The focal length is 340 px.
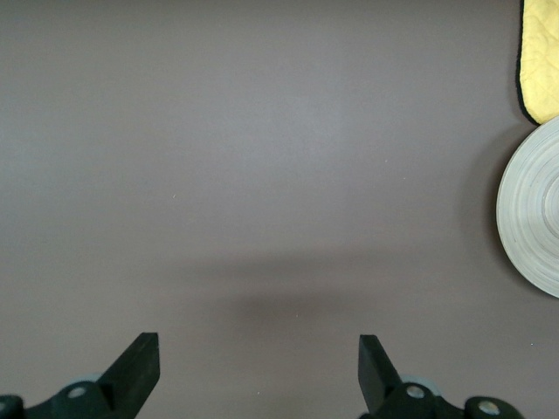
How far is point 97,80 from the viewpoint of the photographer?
0.530 m

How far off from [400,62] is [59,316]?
0.689m

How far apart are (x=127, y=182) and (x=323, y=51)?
14.64 inches

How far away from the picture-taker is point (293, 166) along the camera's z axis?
0.532m

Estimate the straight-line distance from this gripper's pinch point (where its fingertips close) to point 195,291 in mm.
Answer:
415

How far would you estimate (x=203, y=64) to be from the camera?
0.524 metres

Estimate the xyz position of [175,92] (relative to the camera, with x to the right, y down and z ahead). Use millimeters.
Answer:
(-167, -189, 528)

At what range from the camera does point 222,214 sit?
1.774 ft

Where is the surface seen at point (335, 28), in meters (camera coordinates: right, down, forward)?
(0.082, -0.283, 0.514)

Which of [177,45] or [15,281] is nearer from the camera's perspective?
[177,45]

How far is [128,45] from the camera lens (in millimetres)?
524

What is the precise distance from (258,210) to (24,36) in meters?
0.456

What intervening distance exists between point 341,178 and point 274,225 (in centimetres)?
12.9

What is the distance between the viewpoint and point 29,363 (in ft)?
1.878

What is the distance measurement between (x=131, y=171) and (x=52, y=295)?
0.821 ft

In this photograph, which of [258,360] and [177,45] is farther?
[258,360]

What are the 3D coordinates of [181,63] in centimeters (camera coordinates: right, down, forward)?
(-15.7, -23.4, 52.4)

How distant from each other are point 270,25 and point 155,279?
1.448ft

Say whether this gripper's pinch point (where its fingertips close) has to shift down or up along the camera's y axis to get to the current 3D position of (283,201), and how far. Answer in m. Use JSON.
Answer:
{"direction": "up", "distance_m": 0.081}

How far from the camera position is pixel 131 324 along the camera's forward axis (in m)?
0.562

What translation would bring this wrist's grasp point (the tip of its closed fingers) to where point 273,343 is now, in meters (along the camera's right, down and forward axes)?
(-0.004, 0.152, 0.392)

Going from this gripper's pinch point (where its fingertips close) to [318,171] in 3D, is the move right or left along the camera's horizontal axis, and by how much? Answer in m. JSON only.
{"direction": "right", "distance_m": 0.067}

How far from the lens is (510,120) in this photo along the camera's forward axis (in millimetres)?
519

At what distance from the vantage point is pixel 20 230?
1.817ft
